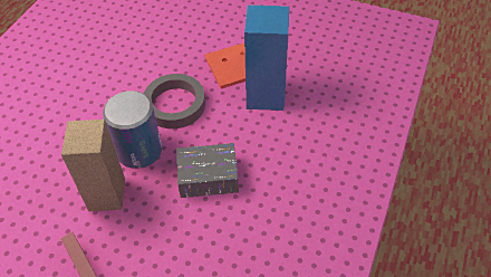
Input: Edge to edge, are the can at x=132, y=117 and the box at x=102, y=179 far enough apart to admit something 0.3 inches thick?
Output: Yes.
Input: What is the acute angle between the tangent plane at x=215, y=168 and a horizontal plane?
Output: 0°.
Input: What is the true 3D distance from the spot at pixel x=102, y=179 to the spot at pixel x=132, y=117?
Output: 3.9 inches.
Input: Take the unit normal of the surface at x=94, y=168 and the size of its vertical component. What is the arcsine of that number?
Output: 0°.
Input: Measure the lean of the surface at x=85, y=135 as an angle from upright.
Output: 90°.
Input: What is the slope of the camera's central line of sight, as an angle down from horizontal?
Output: 53°.
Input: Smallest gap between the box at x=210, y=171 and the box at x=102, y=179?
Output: 3.4 inches.
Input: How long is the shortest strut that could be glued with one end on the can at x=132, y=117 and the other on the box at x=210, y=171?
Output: 1.3 inches.
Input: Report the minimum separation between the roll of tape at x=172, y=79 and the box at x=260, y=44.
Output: 2.8 inches.
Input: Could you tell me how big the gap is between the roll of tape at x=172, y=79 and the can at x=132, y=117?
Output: 0.8 inches.
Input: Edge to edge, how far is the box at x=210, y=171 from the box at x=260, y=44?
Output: 4.0 inches.
